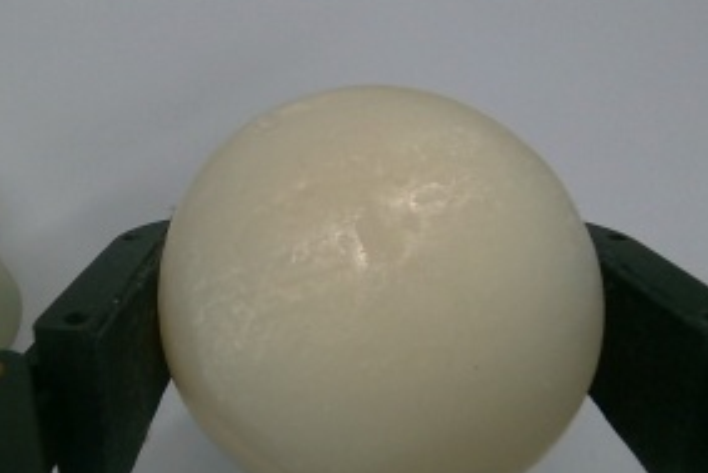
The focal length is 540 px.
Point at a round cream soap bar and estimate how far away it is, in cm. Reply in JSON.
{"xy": [384, 286], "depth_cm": 6.7}
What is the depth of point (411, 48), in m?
0.217
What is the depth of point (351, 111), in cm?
7.9
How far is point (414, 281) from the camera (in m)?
0.067
